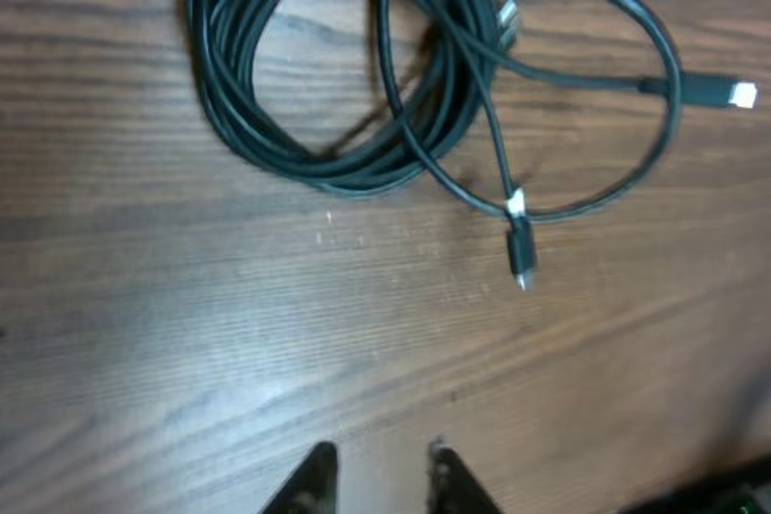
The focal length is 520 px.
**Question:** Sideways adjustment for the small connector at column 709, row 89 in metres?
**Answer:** 0.123 m to the right

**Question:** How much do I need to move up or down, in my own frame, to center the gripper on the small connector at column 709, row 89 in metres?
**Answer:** 0.054 m up

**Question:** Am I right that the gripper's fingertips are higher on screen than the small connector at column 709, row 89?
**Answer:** no

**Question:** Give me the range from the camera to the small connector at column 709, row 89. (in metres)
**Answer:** ~0.198 m

